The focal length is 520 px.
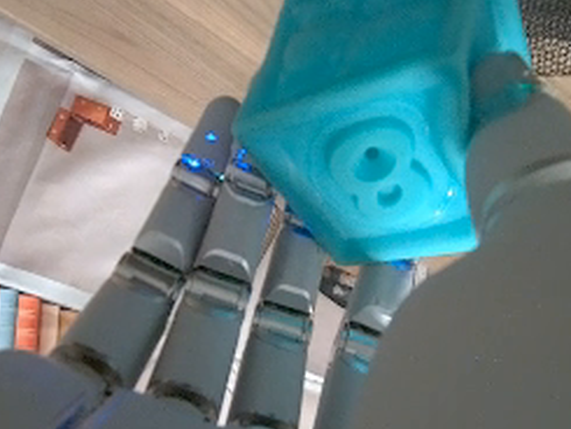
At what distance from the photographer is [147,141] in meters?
0.562

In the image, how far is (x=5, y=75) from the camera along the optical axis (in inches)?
20.67

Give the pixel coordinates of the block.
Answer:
(385, 92)

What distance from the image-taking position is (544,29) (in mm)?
298

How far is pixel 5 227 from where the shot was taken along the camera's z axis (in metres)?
0.495

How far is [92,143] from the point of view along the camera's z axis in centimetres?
54.0

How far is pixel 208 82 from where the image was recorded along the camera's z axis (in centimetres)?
49.1

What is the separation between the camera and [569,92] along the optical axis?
350 mm

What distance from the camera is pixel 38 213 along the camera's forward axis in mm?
508
